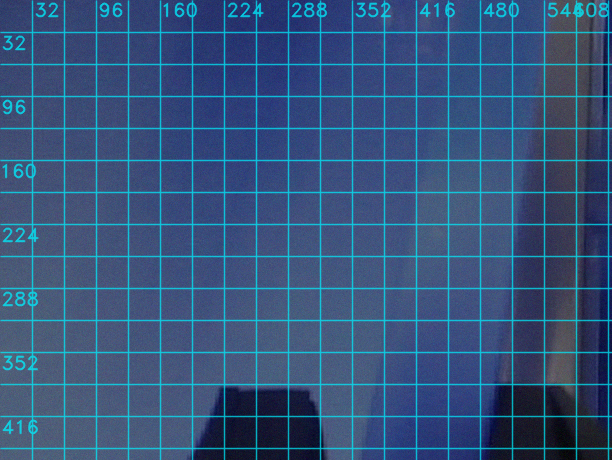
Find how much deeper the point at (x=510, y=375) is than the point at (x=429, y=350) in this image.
197 millimeters.

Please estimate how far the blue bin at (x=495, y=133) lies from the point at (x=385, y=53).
200 millimeters.

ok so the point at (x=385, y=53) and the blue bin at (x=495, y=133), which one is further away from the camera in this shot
The point at (x=385, y=53).

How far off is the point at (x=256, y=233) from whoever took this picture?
289 millimeters.

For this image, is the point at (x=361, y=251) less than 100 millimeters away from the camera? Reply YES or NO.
NO.

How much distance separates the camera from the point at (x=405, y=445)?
107 millimeters.

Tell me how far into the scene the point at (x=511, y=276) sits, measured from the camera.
131 millimeters.

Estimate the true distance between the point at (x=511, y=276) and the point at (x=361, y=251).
167 millimeters.

